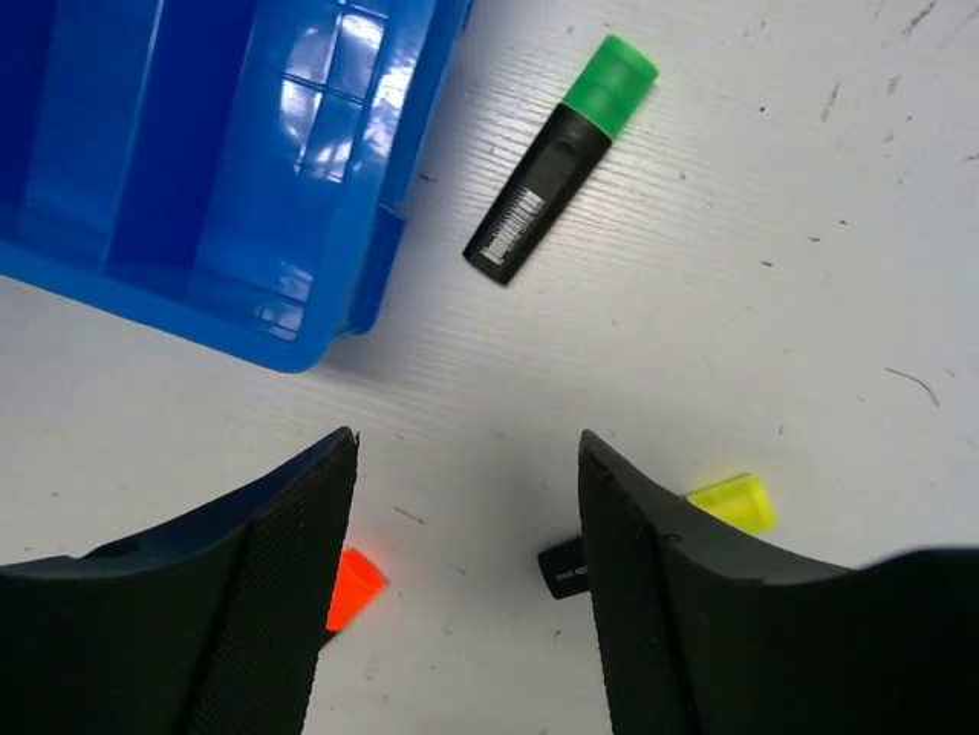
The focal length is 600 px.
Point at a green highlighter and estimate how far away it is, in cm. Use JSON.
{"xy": [614, 84], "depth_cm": 23.3}
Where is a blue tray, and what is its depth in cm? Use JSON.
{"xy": [208, 156], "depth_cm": 24.9}
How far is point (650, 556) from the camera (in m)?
0.082
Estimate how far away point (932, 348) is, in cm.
25.6
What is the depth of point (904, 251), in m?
0.250
